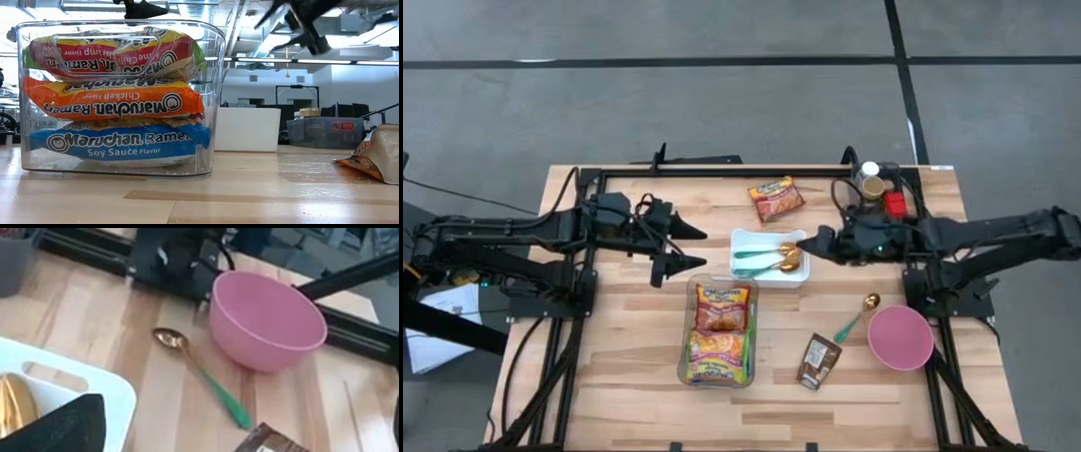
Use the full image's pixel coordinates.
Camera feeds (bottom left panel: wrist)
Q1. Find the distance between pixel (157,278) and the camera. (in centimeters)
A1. 67.2 cm or so.

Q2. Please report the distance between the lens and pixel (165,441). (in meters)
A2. About 0.488 m.

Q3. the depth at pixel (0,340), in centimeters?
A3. It's roughly 40.3 cm from the lens.

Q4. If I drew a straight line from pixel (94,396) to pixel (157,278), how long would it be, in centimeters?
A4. Looks like 57.5 cm.

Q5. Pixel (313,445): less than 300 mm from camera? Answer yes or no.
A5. No

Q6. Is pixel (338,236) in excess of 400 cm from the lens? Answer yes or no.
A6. No

